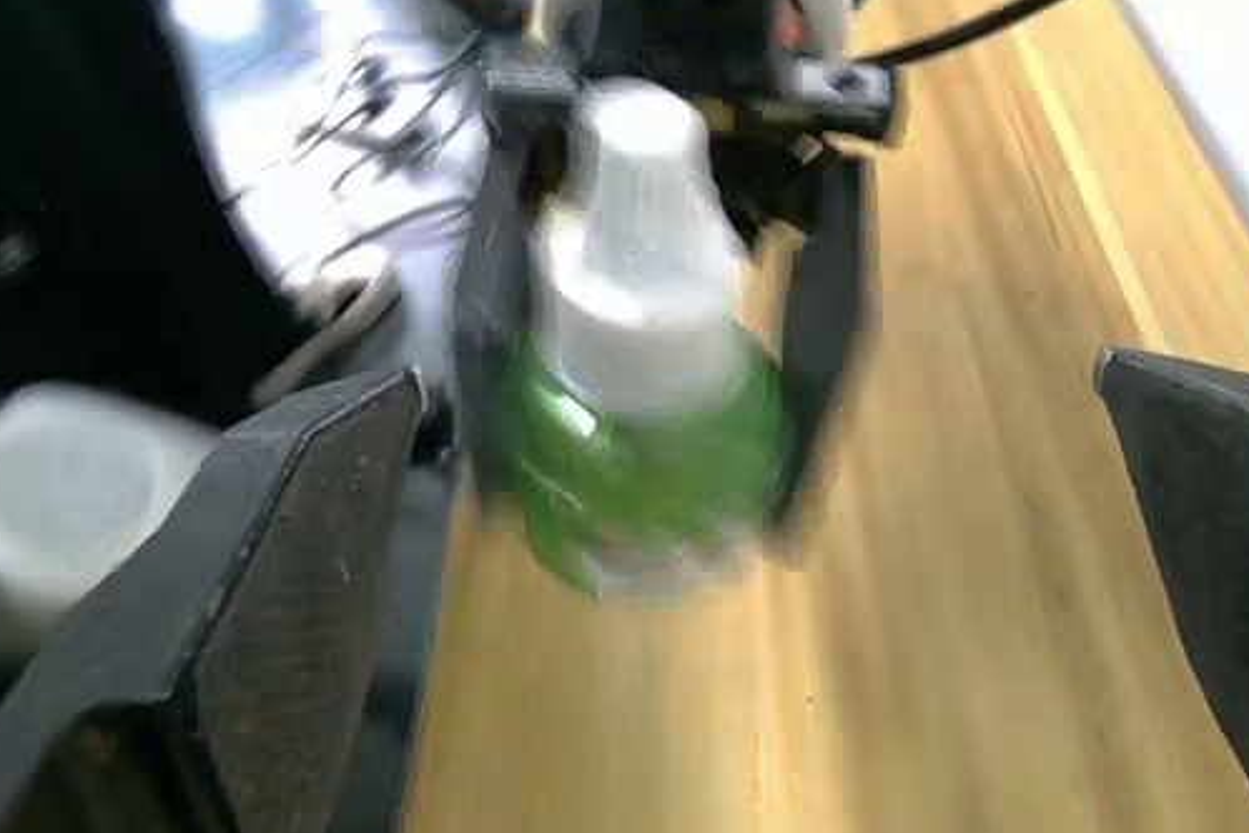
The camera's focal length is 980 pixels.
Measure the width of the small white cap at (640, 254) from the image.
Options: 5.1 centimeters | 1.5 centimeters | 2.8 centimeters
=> 2.8 centimeters
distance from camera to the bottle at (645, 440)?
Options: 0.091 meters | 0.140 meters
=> 0.140 meters
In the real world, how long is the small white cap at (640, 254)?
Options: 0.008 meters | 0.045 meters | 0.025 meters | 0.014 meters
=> 0.045 meters
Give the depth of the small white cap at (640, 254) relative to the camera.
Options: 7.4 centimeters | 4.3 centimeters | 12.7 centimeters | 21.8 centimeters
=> 12.7 centimeters
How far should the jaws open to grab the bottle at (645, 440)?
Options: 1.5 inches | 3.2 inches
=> 1.5 inches
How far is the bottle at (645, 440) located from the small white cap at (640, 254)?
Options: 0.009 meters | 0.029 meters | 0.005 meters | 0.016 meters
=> 0.029 meters
